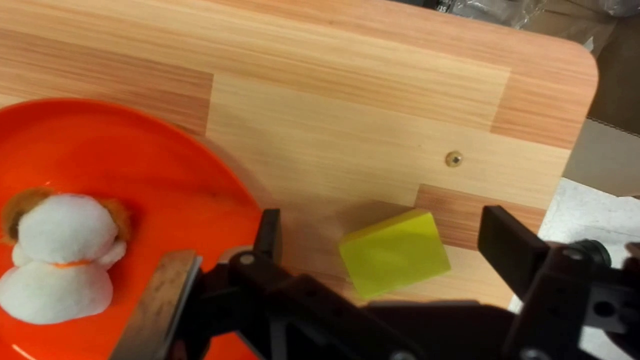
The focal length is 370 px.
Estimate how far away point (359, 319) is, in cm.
8.1
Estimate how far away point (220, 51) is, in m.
0.173
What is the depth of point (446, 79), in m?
0.173
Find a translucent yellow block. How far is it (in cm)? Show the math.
Pixel: (394, 255)
Edge pixels: (348, 270), (439, 237)
Size in the image = √((439 - 348)² + (270 - 237)²) = 97 px
Physical size ≈ 4.4 cm
Distance from the camera = focal length · physical size / size in the image = 370 · 4.4 / 97 = 16.8 cm
